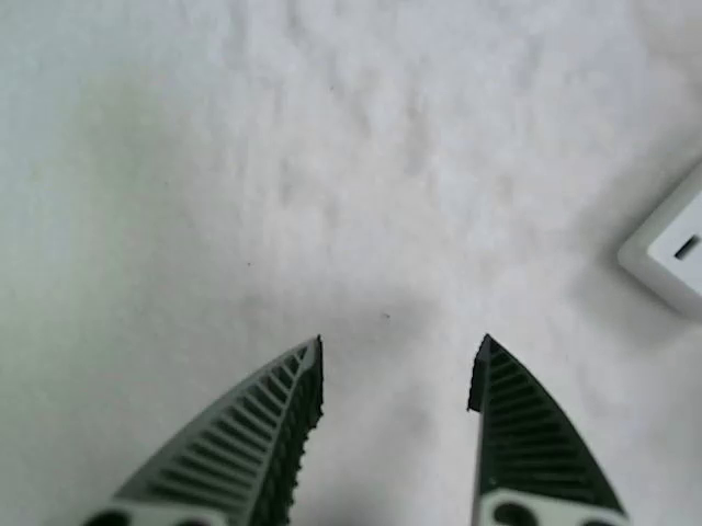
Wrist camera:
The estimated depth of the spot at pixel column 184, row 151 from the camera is 150 millimetres.
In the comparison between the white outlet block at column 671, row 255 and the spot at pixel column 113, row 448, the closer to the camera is the white outlet block at column 671, row 255.
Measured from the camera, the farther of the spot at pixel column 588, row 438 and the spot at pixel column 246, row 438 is the spot at pixel column 588, row 438.
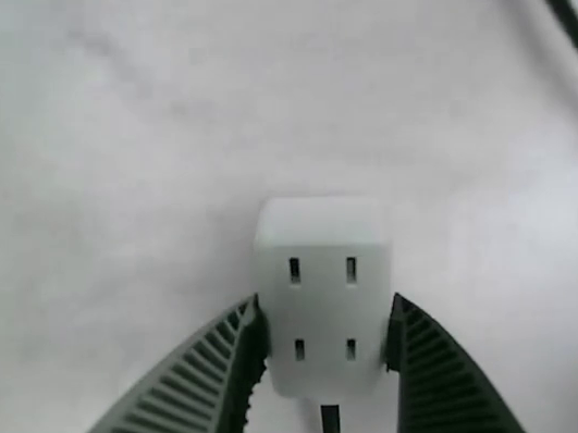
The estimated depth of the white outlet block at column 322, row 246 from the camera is 99 millimetres.
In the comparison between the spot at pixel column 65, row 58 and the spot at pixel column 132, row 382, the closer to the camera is the spot at pixel column 65, row 58.
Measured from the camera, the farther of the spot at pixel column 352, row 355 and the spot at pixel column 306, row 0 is the spot at pixel column 352, row 355.
